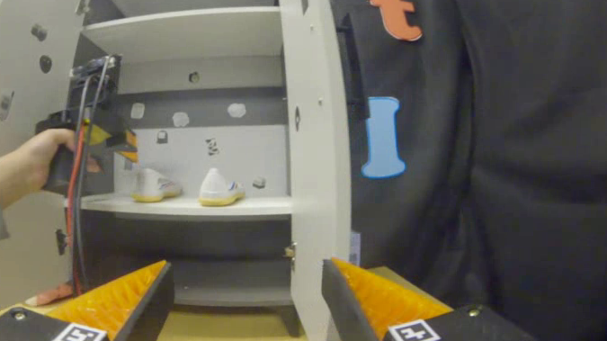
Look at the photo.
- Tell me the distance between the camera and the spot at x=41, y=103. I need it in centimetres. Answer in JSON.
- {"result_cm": 35.2}
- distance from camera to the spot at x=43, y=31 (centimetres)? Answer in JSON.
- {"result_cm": 30.7}
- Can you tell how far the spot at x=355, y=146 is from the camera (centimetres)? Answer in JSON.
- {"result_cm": 97.6}
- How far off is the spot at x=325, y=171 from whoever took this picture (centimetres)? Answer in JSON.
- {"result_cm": 28.0}
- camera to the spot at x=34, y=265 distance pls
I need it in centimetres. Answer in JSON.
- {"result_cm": 31.9}
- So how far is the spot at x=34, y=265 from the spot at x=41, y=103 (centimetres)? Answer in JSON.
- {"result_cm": 35.2}
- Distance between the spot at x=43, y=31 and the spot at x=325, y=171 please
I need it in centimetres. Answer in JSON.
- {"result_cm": 57.4}
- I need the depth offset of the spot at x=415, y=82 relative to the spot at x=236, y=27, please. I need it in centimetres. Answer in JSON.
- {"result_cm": 41.2}
